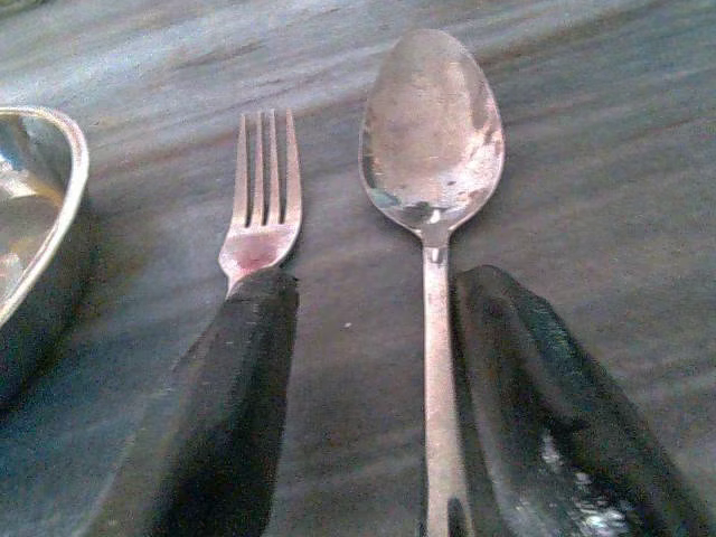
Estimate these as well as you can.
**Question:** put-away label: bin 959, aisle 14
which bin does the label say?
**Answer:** The label says bin 959.

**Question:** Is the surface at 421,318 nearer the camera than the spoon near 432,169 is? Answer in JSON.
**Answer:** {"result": true}

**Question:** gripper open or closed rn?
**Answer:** The gripper is open, with a clear gap between its two fingers.

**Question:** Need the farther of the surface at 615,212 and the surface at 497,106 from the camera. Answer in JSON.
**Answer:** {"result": "surface at 497,106"}

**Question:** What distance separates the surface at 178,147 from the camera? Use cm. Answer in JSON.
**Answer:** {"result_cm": 17.4}

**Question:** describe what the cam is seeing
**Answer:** Two black gripper fingers are held over a grey streaked surface with a fork and a spoon lying side by side and part of a shiny metal dish at the left edge.

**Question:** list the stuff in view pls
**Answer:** fork, spoon, part of a metal dish, black gripper fingers

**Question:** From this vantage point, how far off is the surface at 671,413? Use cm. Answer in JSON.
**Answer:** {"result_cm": 7.7}

